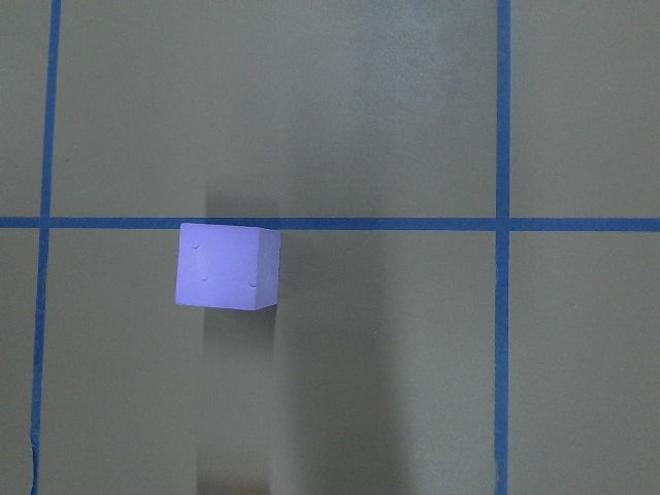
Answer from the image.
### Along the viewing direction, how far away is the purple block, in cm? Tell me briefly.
34.6 cm, roughly.

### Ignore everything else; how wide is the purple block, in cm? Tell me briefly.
Around 8.1 cm across.

